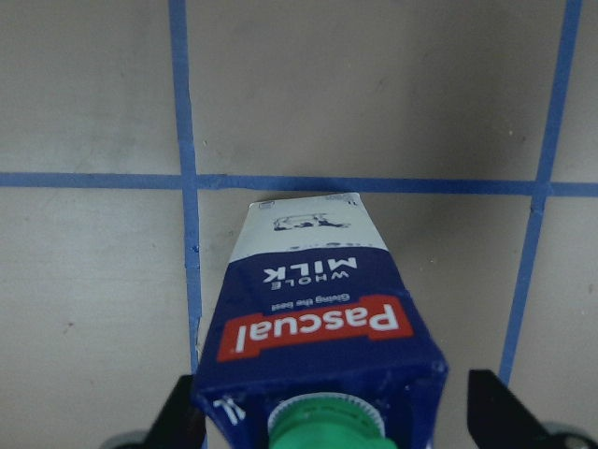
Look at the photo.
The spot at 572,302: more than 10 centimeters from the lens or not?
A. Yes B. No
A. Yes
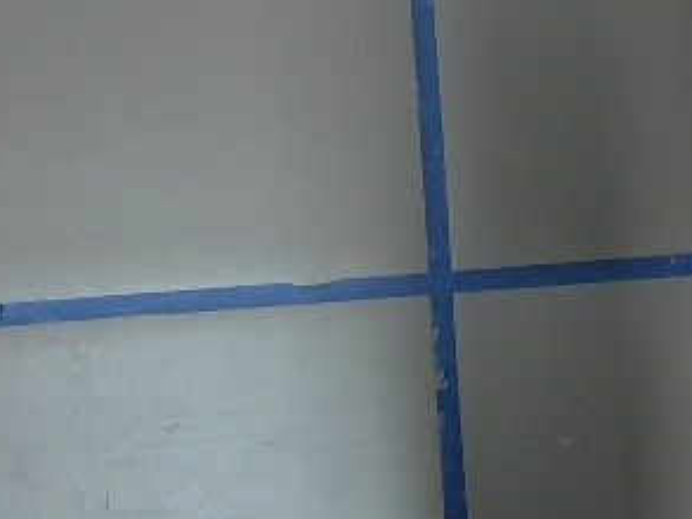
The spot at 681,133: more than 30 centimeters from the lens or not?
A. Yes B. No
A. Yes
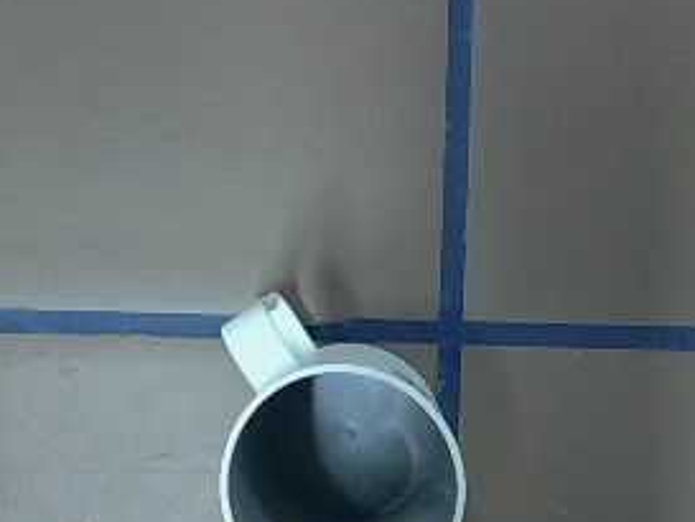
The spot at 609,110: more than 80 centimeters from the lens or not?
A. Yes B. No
B. No
